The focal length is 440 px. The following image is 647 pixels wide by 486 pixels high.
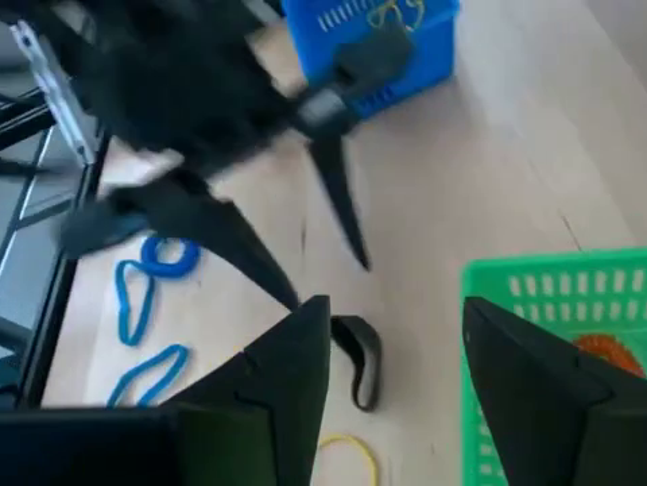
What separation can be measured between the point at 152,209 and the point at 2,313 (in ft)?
7.05

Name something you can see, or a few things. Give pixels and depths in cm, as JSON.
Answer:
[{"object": "green basket", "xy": [632, 317], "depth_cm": 19.0}]

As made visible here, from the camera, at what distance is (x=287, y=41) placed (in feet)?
1.47

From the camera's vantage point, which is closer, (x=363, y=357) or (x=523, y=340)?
(x=523, y=340)

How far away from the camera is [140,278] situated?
1.216 feet

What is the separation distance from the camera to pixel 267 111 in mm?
200

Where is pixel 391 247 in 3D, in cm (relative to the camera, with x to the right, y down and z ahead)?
(4.4, 0.3, 27.9)

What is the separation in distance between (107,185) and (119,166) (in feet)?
0.08

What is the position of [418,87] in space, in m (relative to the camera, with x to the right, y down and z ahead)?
(0.073, -0.119, 0.328)

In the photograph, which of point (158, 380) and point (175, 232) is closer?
point (175, 232)

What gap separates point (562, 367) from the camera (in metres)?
0.07

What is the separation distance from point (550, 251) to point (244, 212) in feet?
0.74

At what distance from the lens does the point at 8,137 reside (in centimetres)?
59.6

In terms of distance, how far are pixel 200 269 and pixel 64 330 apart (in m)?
0.14

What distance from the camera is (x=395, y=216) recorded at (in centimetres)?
28.9

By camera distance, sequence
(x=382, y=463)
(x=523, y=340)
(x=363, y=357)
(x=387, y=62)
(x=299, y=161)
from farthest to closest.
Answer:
(x=299, y=161)
(x=363, y=357)
(x=382, y=463)
(x=387, y=62)
(x=523, y=340)

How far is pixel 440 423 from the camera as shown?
21.8cm

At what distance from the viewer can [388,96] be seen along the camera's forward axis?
1.084 ft
